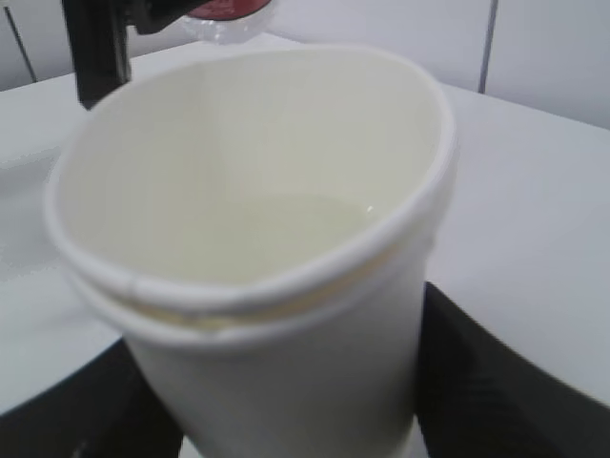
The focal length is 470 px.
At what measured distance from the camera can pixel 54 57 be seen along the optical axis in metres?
0.632

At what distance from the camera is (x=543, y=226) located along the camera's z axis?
0.850ft

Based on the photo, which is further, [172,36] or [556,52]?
[172,36]

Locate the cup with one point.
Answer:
[258, 287]

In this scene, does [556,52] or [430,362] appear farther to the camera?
[556,52]

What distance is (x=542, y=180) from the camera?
0.976 ft

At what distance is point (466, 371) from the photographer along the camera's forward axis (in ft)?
0.272

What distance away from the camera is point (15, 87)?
0.625 metres

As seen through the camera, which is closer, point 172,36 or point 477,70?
point 477,70

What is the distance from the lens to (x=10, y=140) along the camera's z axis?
45.4 centimetres

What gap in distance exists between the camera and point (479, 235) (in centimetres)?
25.9

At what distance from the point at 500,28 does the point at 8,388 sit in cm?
42.3

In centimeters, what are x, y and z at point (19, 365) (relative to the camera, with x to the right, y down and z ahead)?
(-13.2, 7.1, 21.7)

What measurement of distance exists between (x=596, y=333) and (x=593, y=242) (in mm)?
64

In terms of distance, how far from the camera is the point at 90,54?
0.156 m

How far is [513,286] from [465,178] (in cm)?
10.3

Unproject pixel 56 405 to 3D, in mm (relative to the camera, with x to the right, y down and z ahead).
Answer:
(-36, 28, 69)

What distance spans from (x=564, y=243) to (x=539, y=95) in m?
0.199
